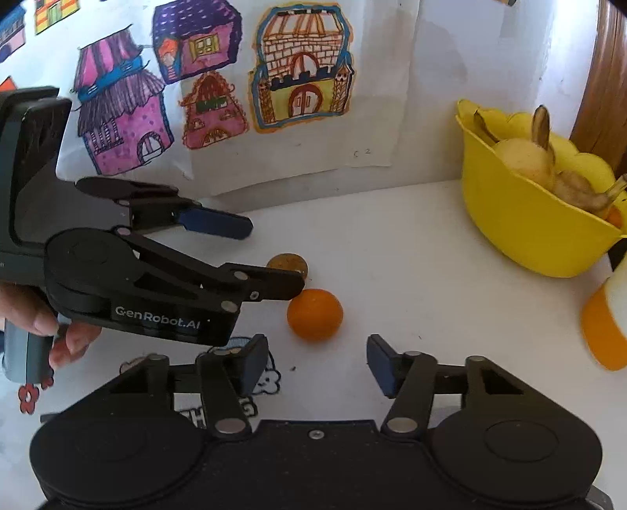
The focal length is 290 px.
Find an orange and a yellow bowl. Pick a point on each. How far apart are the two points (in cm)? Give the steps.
Orange: at (314, 314), depth ≈ 16.9 cm
Yellow bowl: at (549, 236), depth ≈ 16.8 cm
Offset across the image ≈ 18.3 cm
Depth offset = 16.9 − 16.8 = 0.1 cm
Straight-line distance = √(offset across the image² + depth offset²) = √(18.3² + 0.1²) = 18.3 cm
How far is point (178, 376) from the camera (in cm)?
8.1
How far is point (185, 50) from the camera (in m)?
0.14
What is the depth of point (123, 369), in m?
0.16
